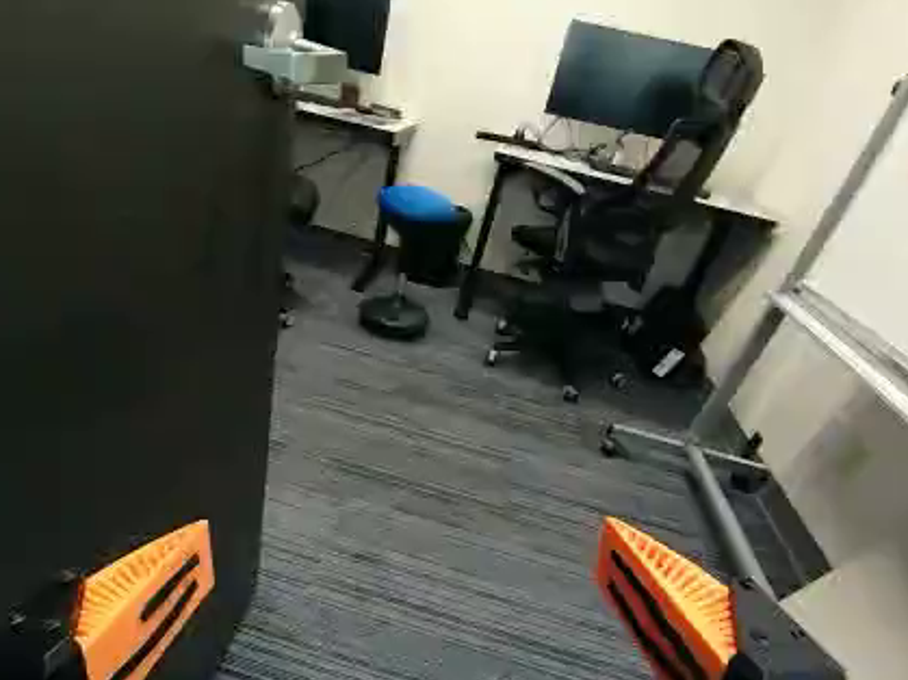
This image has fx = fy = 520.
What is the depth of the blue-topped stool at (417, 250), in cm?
212.5
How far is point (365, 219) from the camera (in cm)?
301.4
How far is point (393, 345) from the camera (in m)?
2.242
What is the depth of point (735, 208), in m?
2.148
